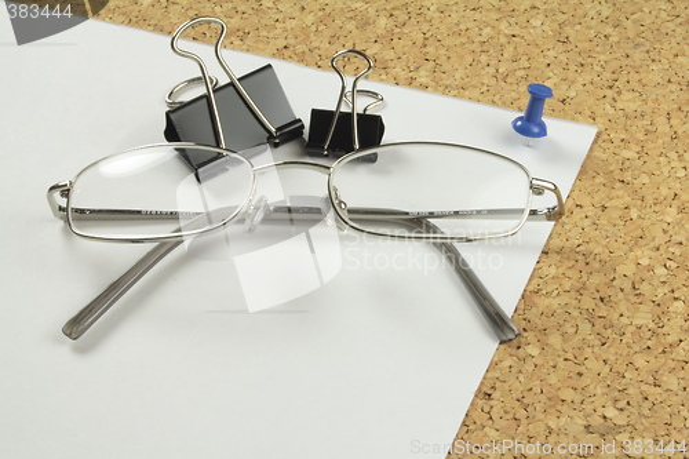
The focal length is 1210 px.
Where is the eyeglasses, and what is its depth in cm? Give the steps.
Location: (354, 200)
Edges: (53, 208), (561, 200)
Size in pixels = √((561 - 53)² + (208 - 200)²) = 508 px
Physical size ≈ 13.4 cm
Depth = focal length · physical size / size in pixels = 1210 · 13.4 / 508 = 31.9 cm
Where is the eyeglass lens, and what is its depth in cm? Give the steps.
Location: (432, 190)
Edges: (331, 186), (529, 195)
Size in pixels = √((529 - 331)² + (195 - 186)²) = 198 px
Physical size ≈ 5.3 cm
Depth = focal length · physical size / size in pixels = 1210 · 5.3 / 198 = 32.4 cm
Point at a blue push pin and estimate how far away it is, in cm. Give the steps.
Location: (533, 113)
Edges: (525, 144), (542, 84)
Size in pixels = √((542 - 525)² + (144 - 84)²) = 62 px
Physical size ≈ 1.8 cm
Depth = focal length · physical size / size in pixels = 1210 · 1.8 / 62 = 35.1 cm
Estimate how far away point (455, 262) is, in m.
0.314
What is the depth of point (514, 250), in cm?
31.9
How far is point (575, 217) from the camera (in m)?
0.329
